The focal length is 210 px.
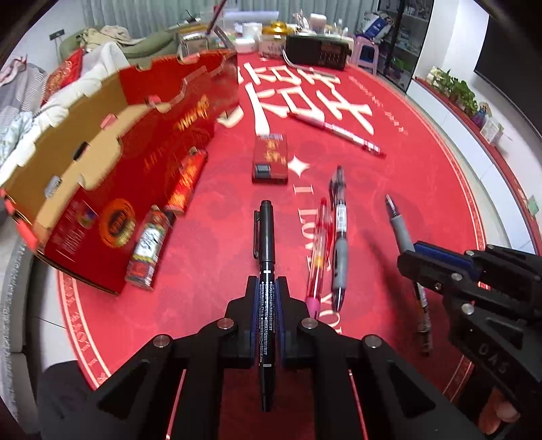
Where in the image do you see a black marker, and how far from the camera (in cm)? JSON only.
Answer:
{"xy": [266, 237], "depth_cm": 13.5}

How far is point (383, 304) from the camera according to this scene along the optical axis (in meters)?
0.139

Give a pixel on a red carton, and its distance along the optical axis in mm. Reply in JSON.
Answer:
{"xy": [142, 162], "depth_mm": 128}

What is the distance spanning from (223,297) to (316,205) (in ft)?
0.361

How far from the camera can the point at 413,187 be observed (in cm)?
20.2

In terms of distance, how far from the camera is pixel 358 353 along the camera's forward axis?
6.3cm

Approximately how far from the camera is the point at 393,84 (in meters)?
1.456

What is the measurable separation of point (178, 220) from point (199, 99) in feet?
0.392

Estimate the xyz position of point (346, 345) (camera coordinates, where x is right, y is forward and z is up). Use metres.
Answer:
(0.031, 0.068, -0.045)

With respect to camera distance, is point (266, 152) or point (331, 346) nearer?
point (331, 346)

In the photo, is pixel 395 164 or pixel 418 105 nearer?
pixel 395 164

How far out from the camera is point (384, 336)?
126 mm

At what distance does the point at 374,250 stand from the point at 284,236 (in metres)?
0.080

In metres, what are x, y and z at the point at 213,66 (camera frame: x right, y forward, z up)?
(-0.071, 0.212, 0.225)

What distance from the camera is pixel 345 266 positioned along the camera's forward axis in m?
0.145

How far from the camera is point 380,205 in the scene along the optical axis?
0.604ft

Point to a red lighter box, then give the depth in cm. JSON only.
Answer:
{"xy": [270, 162], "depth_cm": 19.0}

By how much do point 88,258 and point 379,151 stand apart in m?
0.305

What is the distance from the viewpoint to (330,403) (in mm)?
41

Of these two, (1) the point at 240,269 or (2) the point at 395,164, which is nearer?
(1) the point at 240,269

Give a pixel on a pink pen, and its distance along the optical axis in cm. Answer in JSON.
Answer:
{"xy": [317, 250], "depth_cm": 15.3}
